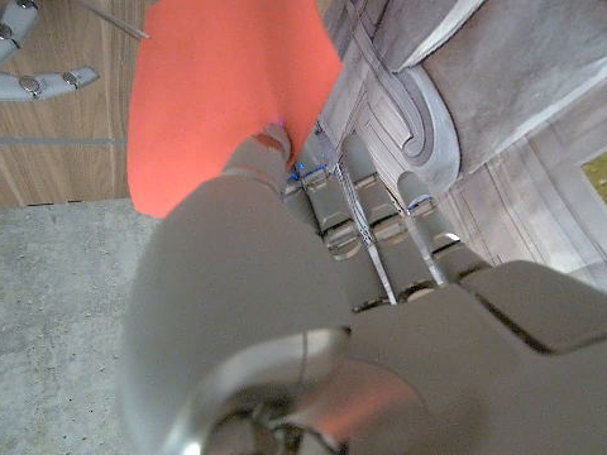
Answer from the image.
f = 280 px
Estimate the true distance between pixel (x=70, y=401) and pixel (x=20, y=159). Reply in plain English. Around 453 mm.
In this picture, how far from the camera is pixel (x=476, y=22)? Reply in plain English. That's 342 mm.
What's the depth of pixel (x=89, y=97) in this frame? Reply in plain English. The depth is 520 mm.
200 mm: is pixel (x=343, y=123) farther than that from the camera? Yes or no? yes
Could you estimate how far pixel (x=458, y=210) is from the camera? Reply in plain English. Looks like 390 mm.
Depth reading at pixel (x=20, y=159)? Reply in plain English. Estimated at 583 mm.
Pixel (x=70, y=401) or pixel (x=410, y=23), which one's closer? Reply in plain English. Pixel (x=410, y=23), it seems.
